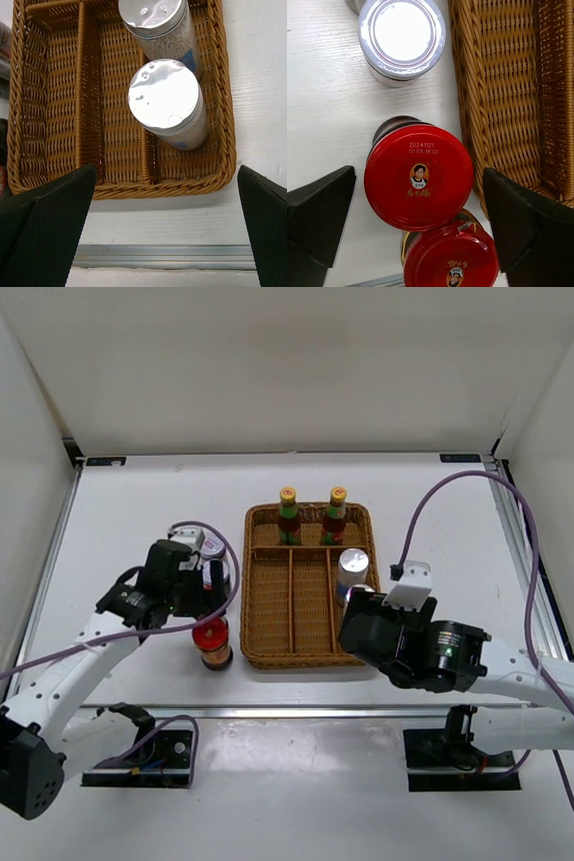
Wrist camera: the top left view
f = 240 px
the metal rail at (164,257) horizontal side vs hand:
Left
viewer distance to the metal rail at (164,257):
32.4 cm
